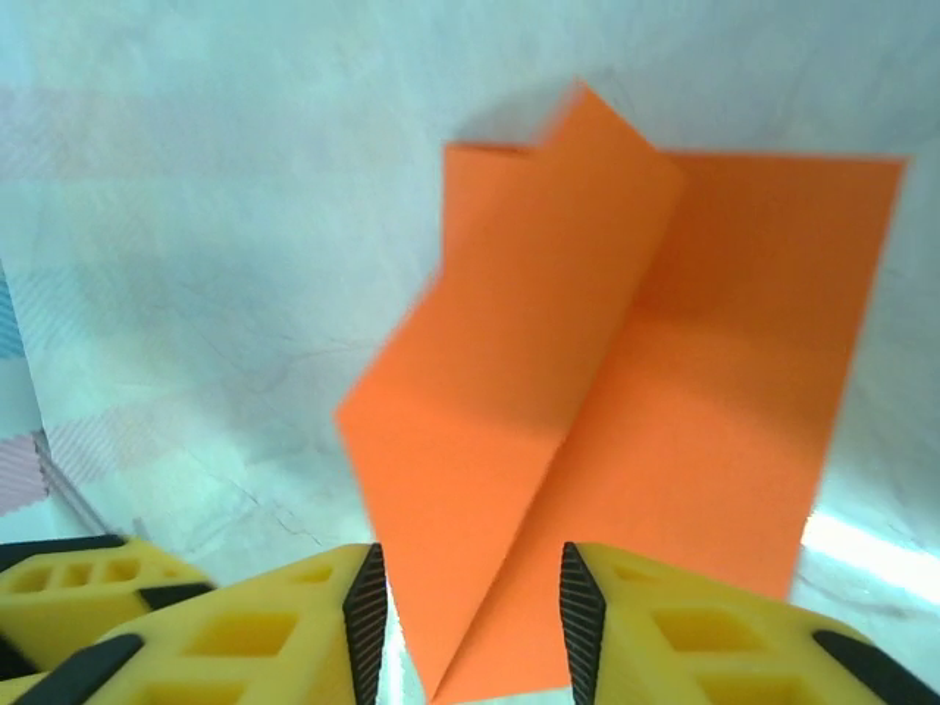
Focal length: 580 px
Input: Is the robot's tool lined up with the orange paper near (632, 411), allowing 5 centimetres of error?
A) Yes
B) No
Output: A)
Input: Could you estimate how far the orange paper near (632, 411) is from the camera?
A) 22.7 centimetres
B) 7.1 centimetres
C) 12.7 centimetres
D) 40.7 centimetres
Output: C)
